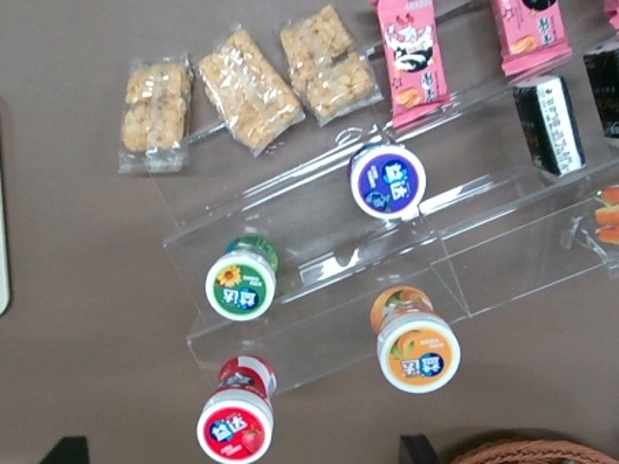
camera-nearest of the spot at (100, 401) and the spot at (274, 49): spot at (274, 49)
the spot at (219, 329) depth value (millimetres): 598
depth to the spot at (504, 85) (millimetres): 524
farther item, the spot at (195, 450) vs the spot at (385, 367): spot at (195, 450)
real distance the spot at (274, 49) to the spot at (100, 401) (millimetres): 457
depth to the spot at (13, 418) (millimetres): 628
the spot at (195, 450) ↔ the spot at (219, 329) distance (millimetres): 170
